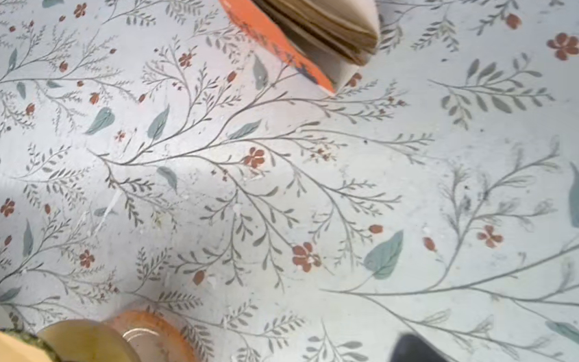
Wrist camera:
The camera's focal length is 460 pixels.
* **more distant of the surface at <516, 358> / the surface at <211, 22>:** the surface at <211, 22>
* **z offset the surface at <127, 149> from the surface at <318, 32>:** 8 cm
* **the surface at <303, 215> depth:** 35 cm
* **viewer distance to the surface at <228, 260>:** 35 cm
* **the surface at <326, 92> distance from viewpoint:** 36 cm
